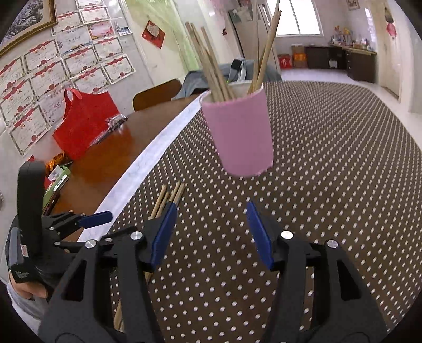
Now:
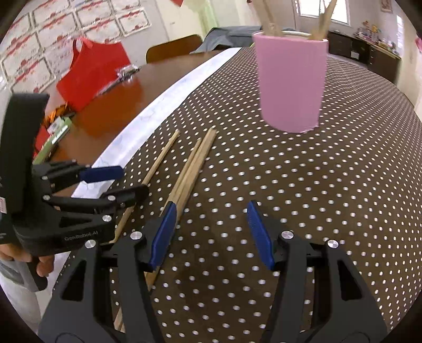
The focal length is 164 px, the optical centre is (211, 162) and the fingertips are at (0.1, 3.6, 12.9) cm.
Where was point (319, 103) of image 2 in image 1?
[271, 144]
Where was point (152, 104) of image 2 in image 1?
[137, 159]
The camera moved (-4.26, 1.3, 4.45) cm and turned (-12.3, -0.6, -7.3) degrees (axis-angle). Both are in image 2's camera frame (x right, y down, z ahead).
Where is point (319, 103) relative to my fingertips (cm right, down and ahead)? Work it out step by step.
In image 1: (271, 144)
Lens distortion: too large to triangulate
Depth by eye ≈ 14.6 cm
Right of the camera ≈ 12.1 cm
Down from the camera ≈ -6.6 cm
From the fingertips = (right, down, depth) - fingertips = (12.1, -6.6, 14.6) - (0.1, 3.6, 12.9) = (12.0, -10.2, 1.7) cm
Would closing now pinch that exact spot? no
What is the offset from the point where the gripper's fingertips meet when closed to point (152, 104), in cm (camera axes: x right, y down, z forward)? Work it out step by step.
In image 1: (137, 159)
Lens distortion: too large to triangulate
Depth by eye ≈ 28.7 cm
Right of the camera ≈ -11.5 cm
Down from the camera ≈ -11.3 cm
From the fingertips = (right, down, depth) - fingertips = (-11.5, -11.3, 28.7) - (0.1, 3.6, 12.9) = (-11.6, -14.9, 15.8) cm
Would closing now pinch that exact spot? no
